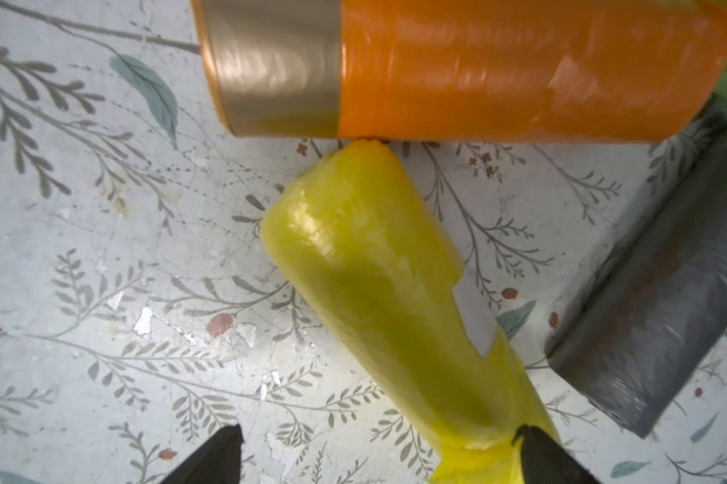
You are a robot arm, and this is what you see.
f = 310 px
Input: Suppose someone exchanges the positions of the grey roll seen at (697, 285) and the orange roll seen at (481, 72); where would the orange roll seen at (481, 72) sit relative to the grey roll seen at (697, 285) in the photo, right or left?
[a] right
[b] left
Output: a
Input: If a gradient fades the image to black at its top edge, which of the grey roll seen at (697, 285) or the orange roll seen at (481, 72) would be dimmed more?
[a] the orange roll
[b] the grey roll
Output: a
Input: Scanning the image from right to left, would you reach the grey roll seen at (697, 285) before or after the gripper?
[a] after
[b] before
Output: b
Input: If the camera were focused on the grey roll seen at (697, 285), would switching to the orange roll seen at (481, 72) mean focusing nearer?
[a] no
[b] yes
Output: b
